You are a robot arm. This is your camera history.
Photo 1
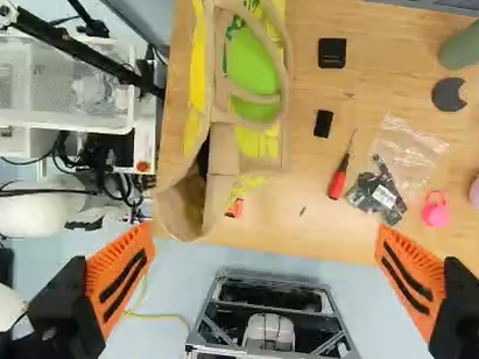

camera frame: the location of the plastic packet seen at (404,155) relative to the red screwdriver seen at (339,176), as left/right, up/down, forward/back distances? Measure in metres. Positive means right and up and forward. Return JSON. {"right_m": 0.153, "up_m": 0.048, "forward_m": 0.013}
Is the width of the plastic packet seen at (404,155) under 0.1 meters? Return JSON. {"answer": false}
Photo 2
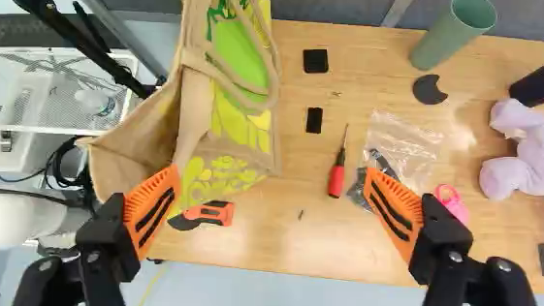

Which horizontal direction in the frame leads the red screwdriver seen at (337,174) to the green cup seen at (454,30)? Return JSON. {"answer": "right"}
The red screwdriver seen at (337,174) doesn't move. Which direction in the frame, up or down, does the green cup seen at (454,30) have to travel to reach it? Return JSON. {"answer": "down"}
